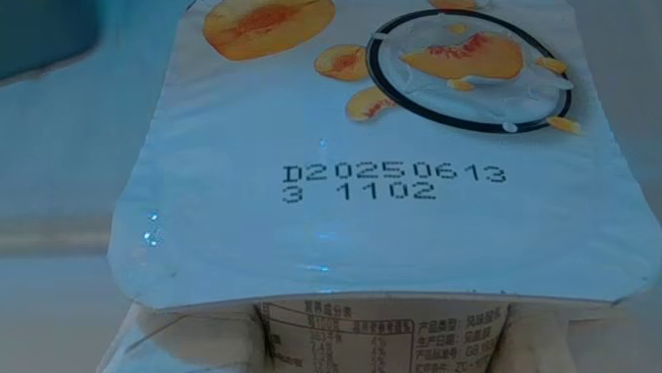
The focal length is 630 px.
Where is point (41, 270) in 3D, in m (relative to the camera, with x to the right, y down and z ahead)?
(-0.090, 0.026, 0.193)

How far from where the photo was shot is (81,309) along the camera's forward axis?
0.601 feet

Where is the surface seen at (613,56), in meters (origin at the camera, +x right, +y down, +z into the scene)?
(0.089, -0.041, 0.204)

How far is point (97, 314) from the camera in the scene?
0.595 feet

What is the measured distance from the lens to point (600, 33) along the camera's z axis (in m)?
0.21

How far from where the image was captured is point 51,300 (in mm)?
187

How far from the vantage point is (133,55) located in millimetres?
240

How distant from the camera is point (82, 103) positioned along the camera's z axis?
0.758 ft

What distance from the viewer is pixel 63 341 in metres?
0.18

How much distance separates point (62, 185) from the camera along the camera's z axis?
0.21 metres

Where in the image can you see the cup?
[383, 149]
